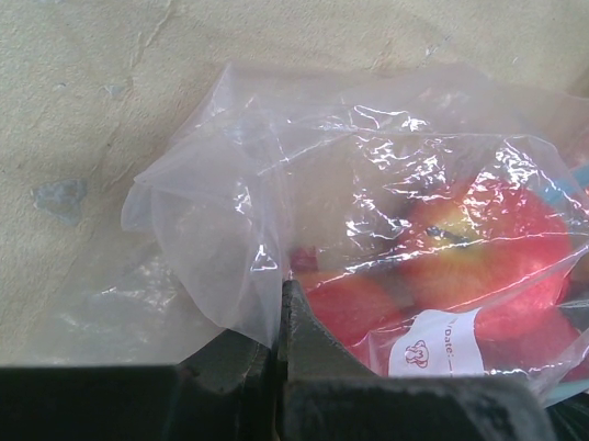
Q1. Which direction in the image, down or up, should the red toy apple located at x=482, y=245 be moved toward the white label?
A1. Down.

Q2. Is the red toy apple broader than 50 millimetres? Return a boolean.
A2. True

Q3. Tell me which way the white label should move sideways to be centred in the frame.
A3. Left.

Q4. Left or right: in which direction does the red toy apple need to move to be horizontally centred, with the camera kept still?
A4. Left.

